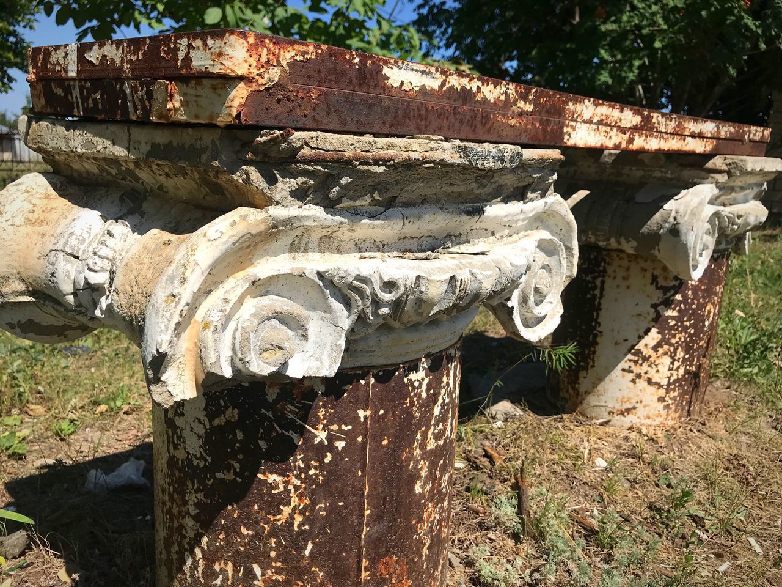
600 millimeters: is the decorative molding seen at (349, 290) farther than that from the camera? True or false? True.
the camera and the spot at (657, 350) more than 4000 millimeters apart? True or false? False.
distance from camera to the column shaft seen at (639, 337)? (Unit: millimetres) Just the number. 1802
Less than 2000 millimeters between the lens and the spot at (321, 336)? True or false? True.
